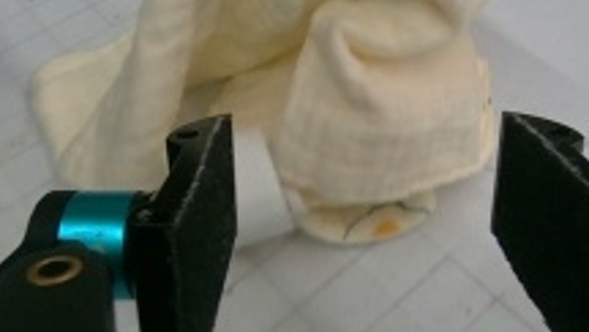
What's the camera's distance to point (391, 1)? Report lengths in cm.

Around 15.8 centimetres

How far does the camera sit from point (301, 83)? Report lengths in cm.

Around 16.8 centimetres

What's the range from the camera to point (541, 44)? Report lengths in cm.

Around 24.1 centimetres

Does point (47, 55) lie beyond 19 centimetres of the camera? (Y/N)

Y

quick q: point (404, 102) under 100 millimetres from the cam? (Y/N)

N

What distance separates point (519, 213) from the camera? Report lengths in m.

Around 0.102 metres

